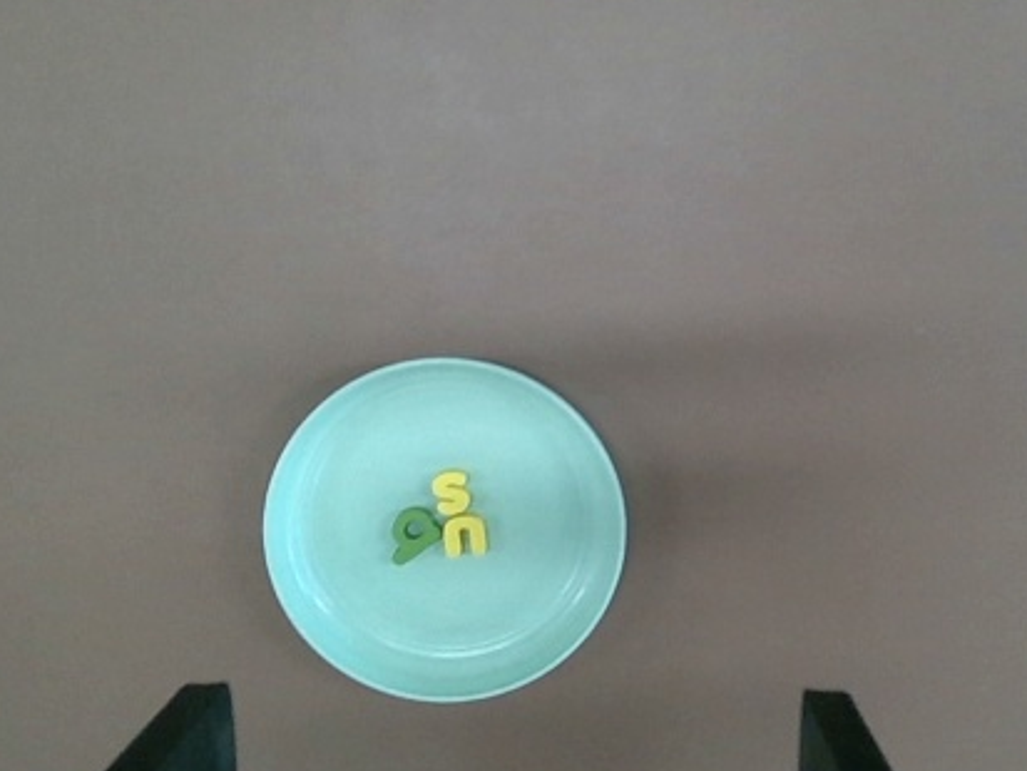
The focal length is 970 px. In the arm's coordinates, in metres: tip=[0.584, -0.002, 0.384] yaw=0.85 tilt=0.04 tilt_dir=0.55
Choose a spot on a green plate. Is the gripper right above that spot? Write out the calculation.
Green plate: at (349, 598)
Where the gripper would land: (537, 389)
Error right in the picture ~ -0.111 m
Error up in the picture ~ -0.122 m
Picture right, in the arm's axes = (cos(yaw), sin(yaw)) = (cos(0.85), sin(0.85)) = (0.660, 0.751)
Picture up, in the arm's axes = (-sin(yaw), cos(yaw)) = (-0.751, 0.660)
Move = error right * picture right + error up * picture up = -0.111 * (0.660, 0.751) + (-0.122) * (-0.751, 0.660) = (0.018, -0.164) m
Goal = tip + move = (0.584, -0.002) + (0.018, -0.164) = (0.602, -0.166) m
Distance to move = sqrt(0.018**2 + (-0.164)**2) = 0.165 m
Lined up (within 0.02 m)? 0.165 >= 0.02, so no
